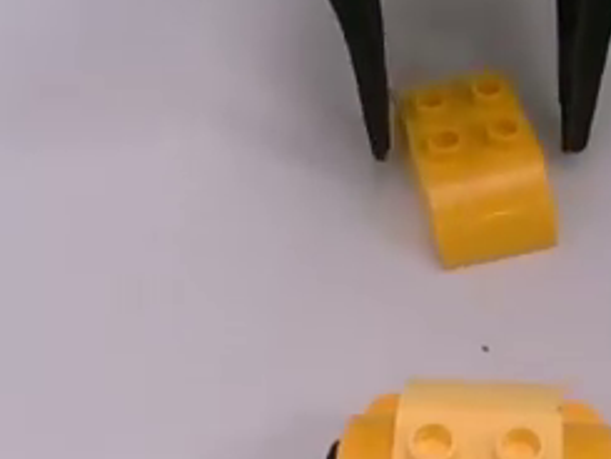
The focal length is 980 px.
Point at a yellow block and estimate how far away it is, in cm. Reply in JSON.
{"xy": [475, 150], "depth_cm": 25.4}
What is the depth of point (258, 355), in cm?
24.3
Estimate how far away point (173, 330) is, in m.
0.250
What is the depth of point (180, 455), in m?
0.228
